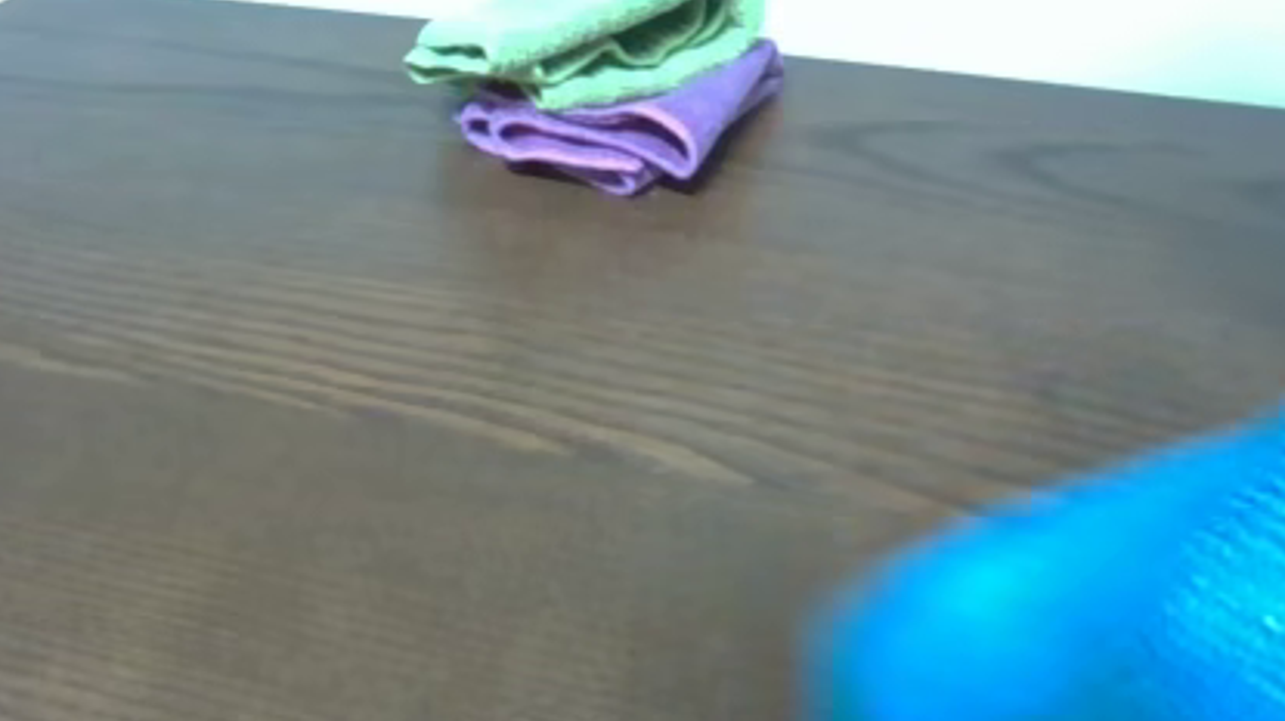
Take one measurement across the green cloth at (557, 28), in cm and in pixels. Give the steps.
True size ≈ 16.7 cm
Opposite edges: (414, 49), (764, 0)
Apparent size = √((764 − 414)² + (49 − 0)²) = 353 px
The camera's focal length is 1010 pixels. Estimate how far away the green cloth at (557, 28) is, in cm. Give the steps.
Distance from the camera = focal length × true size / apparent size = 1010 × 16.7 / 353 = 47.8 cm
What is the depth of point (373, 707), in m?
0.265
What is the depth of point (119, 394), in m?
0.354
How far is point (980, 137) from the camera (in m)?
0.503
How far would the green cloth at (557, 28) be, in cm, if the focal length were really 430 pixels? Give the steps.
Distance from the camera = focal length × true size / apparent size = 430 × 16.7 / 353 = 20.3 cm
